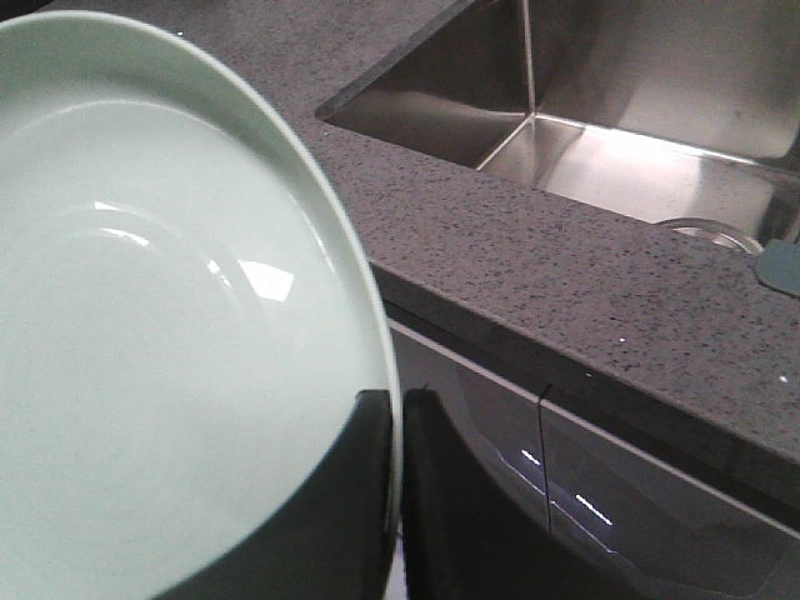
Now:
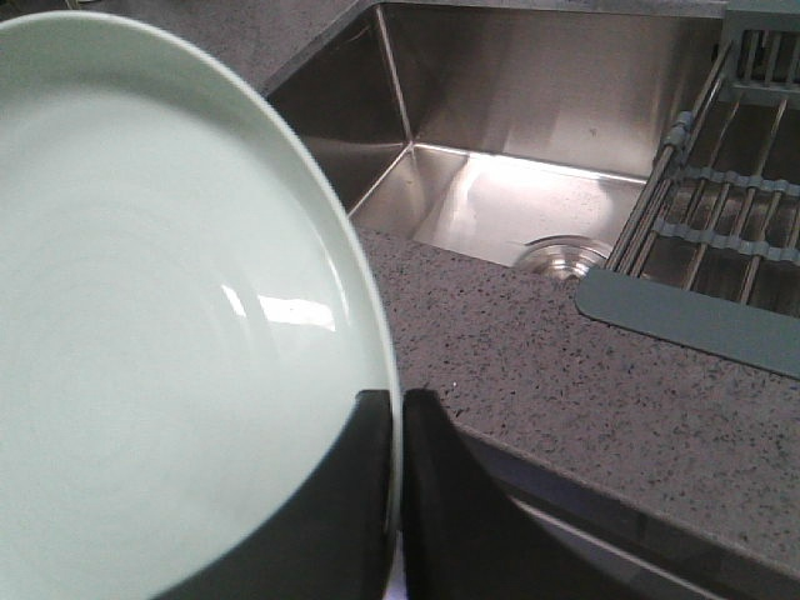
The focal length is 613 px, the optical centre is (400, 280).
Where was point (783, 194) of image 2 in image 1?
out of view
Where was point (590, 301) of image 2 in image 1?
[771, 272]
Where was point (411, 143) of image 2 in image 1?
[533, 113]
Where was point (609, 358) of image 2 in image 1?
[793, 329]
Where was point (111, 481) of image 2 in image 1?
moved
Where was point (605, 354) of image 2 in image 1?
[789, 325]
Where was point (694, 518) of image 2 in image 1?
out of view
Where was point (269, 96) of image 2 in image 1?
[410, 53]
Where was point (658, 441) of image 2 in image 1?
out of view
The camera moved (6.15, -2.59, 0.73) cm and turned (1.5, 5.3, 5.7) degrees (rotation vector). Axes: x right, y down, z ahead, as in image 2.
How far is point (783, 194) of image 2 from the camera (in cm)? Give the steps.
In image 1: out of view, so can't triangulate
Depth by eye ≈ 47.7 cm
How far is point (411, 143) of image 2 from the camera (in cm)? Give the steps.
In image 1: (533, 113)
Lens distortion: small
Corrected for the turn = (533, 113) rotated by (-1.5, -5.3, -5.7) degrees = (458, 123)
Disparity in x = 458 − 411 = 47 px
Pixels from centre = 458 − 400 = 58 px
Depth = (focal length × move right − pixels from centre × move ahead) ÷ disparity = (613 × 6.15 − 58 × 0.73) ÷ 47 = (3769.95 − 42.34) ÷ 47 = 3727.61 ÷ 47 = 79.3 cm
